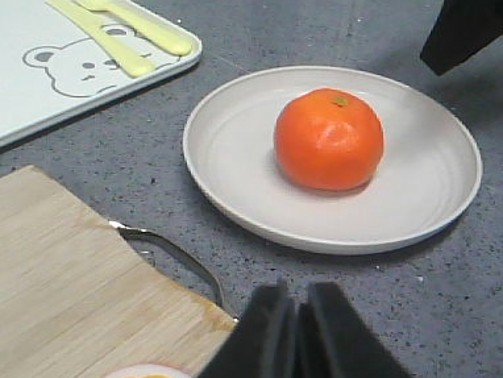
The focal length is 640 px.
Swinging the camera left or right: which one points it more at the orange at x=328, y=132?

Right.

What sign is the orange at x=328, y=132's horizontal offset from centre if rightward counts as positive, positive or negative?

Positive.

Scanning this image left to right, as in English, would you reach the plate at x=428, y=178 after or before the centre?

After.

